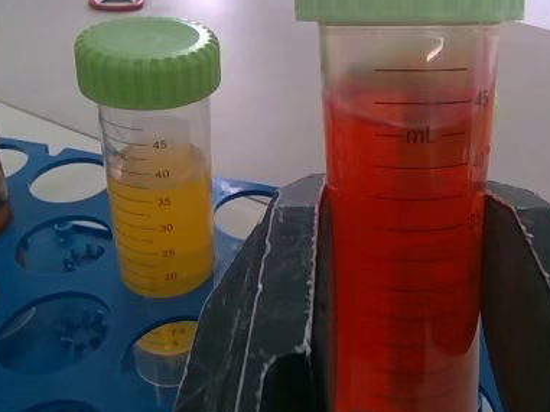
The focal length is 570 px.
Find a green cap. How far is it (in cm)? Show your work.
Pixel: (140, 62)
Endpoints: (75, 63), (218, 63)
Apparent size = 218 - 75 = 143 px
True size ≈ 3.2 cm
Distance from the camera = focal length × true size / apparent size = 570 × 3.2 / 143 = 12.8 cm
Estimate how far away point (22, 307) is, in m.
0.142
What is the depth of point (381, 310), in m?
0.085
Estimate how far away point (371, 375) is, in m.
0.089
